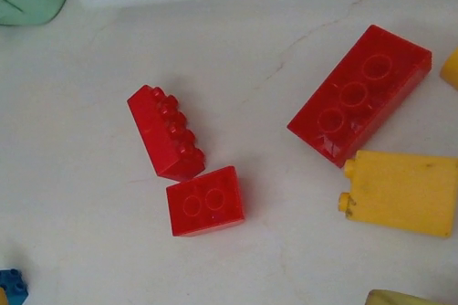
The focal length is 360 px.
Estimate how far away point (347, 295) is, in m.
0.18
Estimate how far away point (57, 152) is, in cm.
33.7
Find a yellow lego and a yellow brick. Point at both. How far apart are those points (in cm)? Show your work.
Yellow lego: at (400, 191), depth ≈ 14.8 cm
Yellow brick: at (457, 72), depth ≈ 16.2 cm
Difference in the image plane ≈ 6.4 cm
Depth difference = 16.2 − 14.8 = 1.4 cm
Distance = √(difference in the image plane² + depth difference²) = √(6.4² + 1.4²) = 6.6 cm
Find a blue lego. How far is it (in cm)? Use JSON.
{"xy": [9, 278], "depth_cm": 32.6}
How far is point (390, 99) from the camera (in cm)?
16.7
